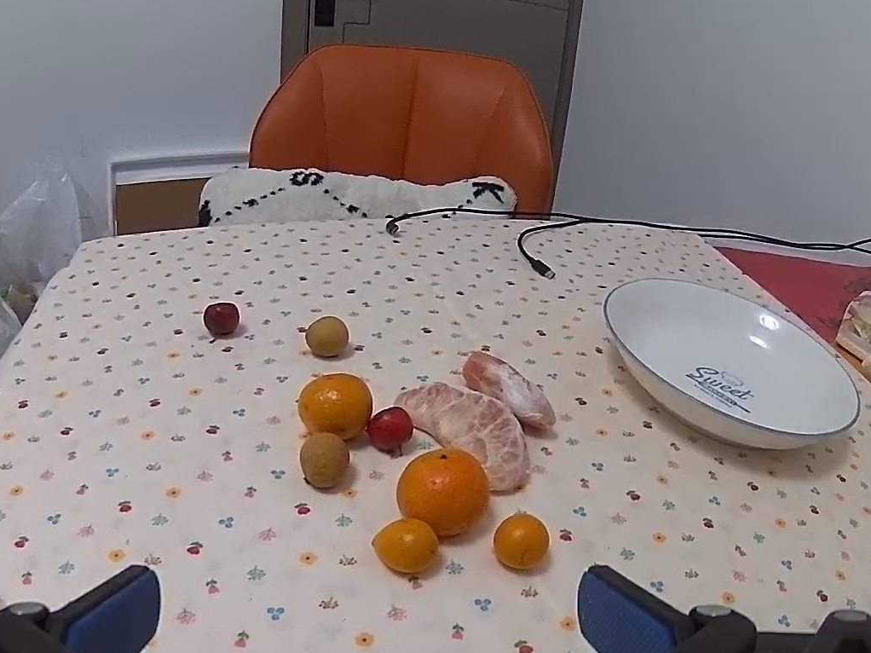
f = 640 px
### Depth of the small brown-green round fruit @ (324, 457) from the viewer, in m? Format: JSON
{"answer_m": 0.306}

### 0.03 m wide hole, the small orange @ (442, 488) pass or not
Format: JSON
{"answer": false}

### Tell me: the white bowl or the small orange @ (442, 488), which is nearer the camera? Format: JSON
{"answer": "small orange"}

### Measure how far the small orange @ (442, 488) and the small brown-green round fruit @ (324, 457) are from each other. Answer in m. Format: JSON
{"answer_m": 0.062}

